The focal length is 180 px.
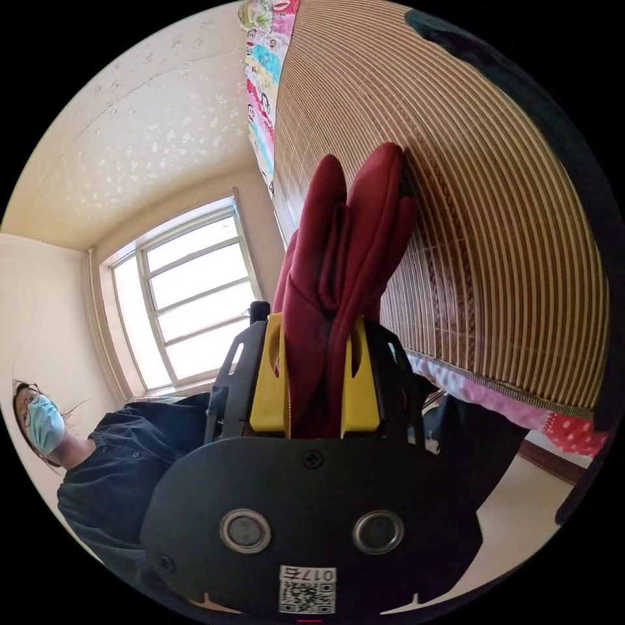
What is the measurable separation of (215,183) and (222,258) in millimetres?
794

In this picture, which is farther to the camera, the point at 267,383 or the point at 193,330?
the point at 193,330

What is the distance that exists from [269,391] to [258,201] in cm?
188.2

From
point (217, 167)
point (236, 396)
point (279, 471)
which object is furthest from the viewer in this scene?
point (217, 167)

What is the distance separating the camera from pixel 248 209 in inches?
58.22

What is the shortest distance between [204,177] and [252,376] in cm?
212.1

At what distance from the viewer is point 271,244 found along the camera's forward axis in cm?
156.4

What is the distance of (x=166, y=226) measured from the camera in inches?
54.82

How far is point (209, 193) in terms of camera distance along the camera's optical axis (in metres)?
1.385

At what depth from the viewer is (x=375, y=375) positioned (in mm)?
76

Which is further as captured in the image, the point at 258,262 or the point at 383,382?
the point at 258,262

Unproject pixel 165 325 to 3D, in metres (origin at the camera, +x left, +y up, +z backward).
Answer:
(1.587, -0.066, -1.594)

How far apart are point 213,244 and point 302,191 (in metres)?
1.609

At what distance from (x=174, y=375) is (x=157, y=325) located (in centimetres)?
57.7

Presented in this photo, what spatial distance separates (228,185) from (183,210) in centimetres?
51.6

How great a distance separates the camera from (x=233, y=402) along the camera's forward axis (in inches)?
2.60

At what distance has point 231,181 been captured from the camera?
4.598ft

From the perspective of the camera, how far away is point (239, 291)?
174.9 cm

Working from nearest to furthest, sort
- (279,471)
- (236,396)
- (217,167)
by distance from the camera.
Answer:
(279,471)
(236,396)
(217,167)

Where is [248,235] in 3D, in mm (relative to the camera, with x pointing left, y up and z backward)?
(590, 770, -1515)

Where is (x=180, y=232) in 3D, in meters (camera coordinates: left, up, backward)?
(1.447, 0.954, -1.557)

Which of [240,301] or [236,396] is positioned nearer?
[236,396]

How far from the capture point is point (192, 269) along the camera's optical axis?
1641 mm
